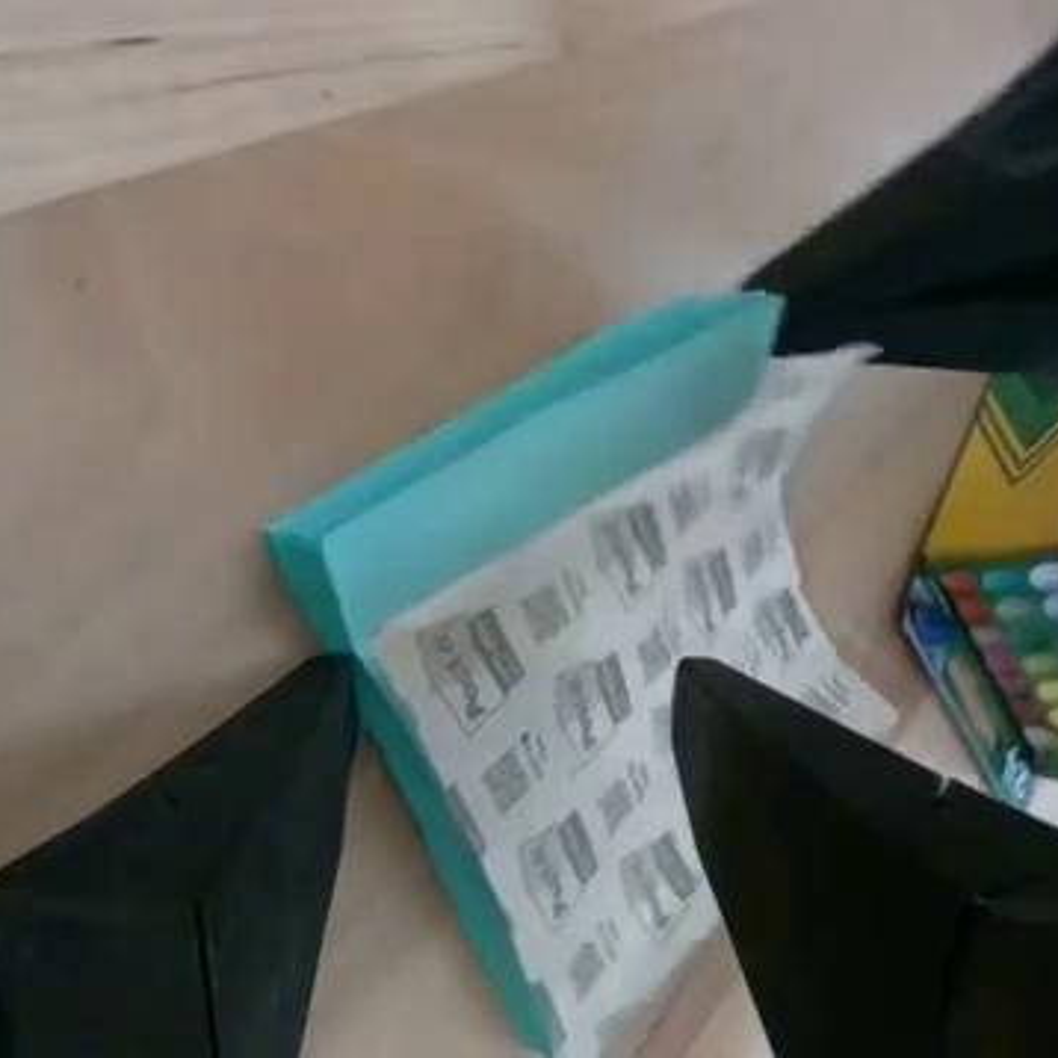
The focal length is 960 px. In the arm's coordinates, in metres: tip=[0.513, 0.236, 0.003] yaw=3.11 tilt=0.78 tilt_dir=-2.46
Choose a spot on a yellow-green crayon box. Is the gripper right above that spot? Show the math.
Yellow-green crayon box: pixel (1056, 589)
Going straight down, the gripper lands at: (453, 690)
Gap right in the picture ≈ 0.131 m
Gap up in the picture ≈ 0.016 m
Picture right, in the arm's axes = (cos(yaw), sin(yaw)) = (cos(3.11), sin(3.11)) = (-1.000, 0.032)
Picture up, in the arm's axes = (-sin(yaw), cos(yaw)) = (-0.032, -1.000)
Move = gap right × picture right + gap up × picture up = 0.131 × (-1.000, 0.032) + 0.016 × (-0.032, -1.000) = (-0.132, -0.012) m
Goal = tip + move = (0.513, 0.236) + (-0.132, -0.012) = (0.381, 0.224) m
Length of the move = √((-0.132)² + (-0.012)²) = 0.133 m
Lined up (within 0.02 m)? 0.133 ≥ 0.02, so no
